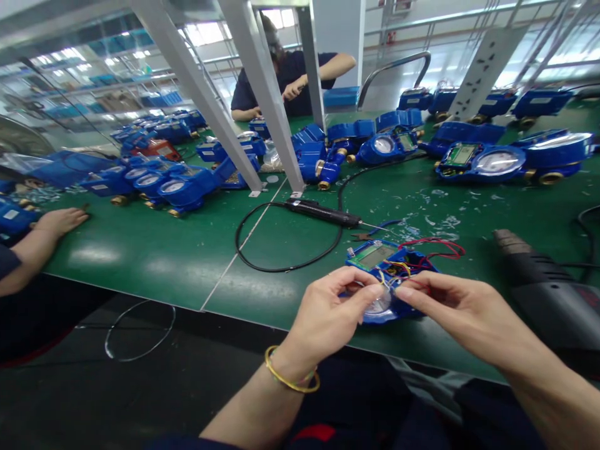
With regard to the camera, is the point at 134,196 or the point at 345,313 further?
the point at 134,196

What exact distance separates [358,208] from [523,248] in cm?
29.4

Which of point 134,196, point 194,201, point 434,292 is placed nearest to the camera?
point 434,292

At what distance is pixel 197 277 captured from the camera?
0.416 m

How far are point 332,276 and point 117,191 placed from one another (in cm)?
73.9

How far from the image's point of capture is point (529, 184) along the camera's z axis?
1.438 ft

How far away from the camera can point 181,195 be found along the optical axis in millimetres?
517

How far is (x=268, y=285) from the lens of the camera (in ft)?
1.217

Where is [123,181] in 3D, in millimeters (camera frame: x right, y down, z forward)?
(-520, -172, 610)

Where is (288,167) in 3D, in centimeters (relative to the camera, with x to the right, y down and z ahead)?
(-2.5, -18.2, 47.5)

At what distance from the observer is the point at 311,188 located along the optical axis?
0.563 m

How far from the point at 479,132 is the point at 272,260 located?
2.101 feet

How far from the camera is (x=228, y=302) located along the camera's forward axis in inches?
14.44

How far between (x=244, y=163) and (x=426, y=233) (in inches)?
18.61

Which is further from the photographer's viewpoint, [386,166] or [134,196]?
[134,196]

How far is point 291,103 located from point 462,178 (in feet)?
3.476

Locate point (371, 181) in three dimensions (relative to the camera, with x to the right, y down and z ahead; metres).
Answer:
(0.202, -0.162, 0.546)

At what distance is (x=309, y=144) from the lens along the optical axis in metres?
0.555

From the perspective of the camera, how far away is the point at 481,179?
0.419 m

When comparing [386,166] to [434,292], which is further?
[386,166]

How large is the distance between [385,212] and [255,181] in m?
0.363

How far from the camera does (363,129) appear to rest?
23.46 inches

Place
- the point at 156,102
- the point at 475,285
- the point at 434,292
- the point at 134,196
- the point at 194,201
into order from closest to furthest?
the point at 475,285 < the point at 434,292 < the point at 194,201 < the point at 134,196 < the point at 156,102
